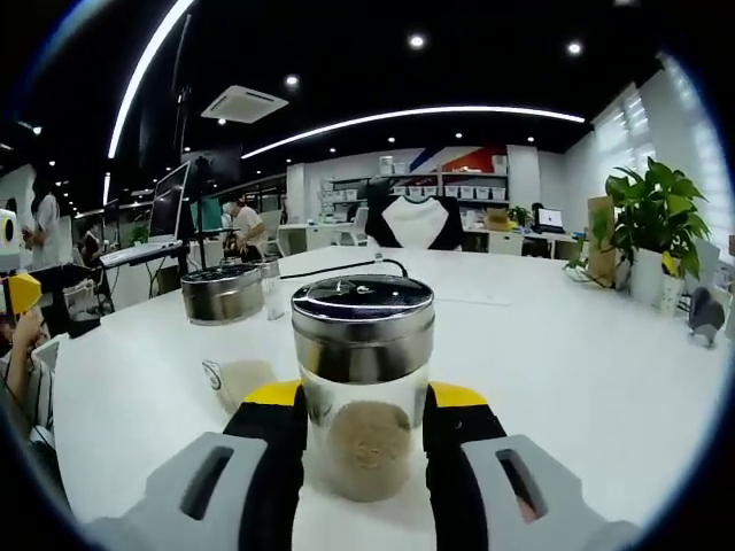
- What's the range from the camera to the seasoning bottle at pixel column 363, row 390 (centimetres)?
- about 7.4 cm
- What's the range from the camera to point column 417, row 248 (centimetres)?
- about 109.5 cm
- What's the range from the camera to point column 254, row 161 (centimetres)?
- about 547.1 cm
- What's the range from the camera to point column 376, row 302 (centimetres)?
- about 8.0 cm
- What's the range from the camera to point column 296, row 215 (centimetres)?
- about 597.6 cm
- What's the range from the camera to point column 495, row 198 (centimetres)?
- about 409.9 cm
